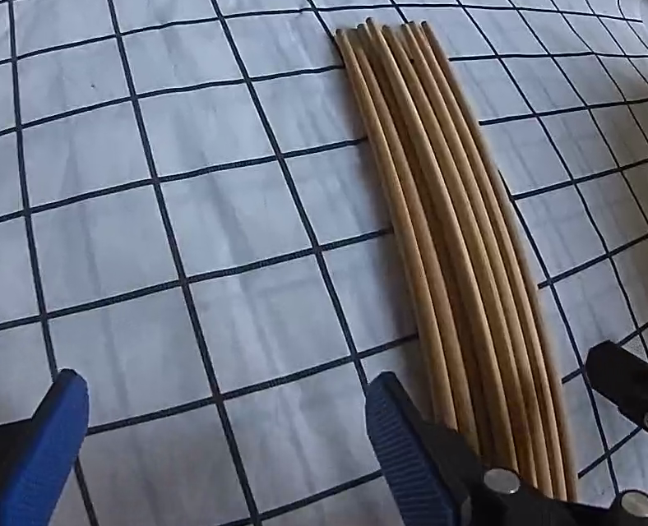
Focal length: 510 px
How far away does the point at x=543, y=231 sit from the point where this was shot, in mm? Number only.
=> 207
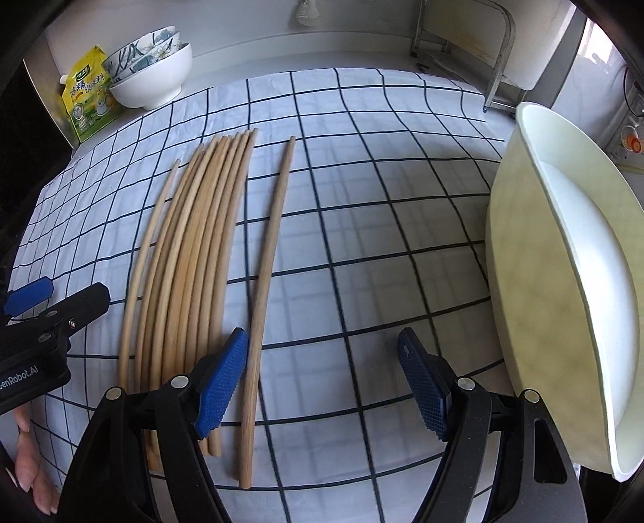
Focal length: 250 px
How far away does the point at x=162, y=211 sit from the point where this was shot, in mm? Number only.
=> 155
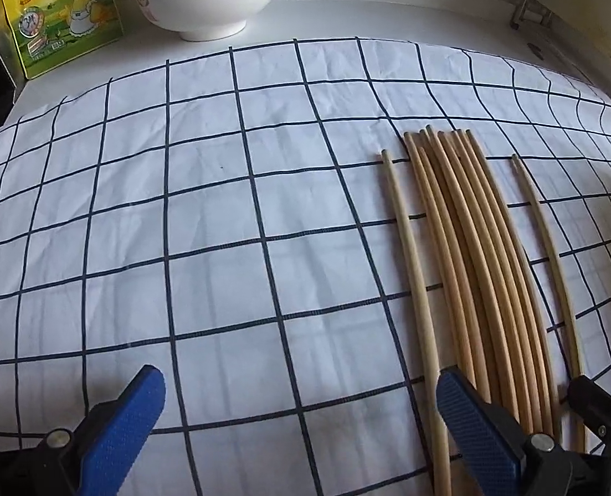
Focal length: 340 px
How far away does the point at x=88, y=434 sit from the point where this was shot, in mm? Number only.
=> 63
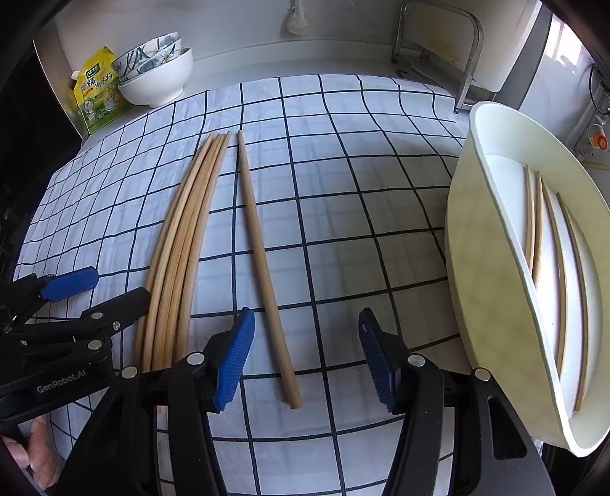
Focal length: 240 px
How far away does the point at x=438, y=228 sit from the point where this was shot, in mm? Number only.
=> 154
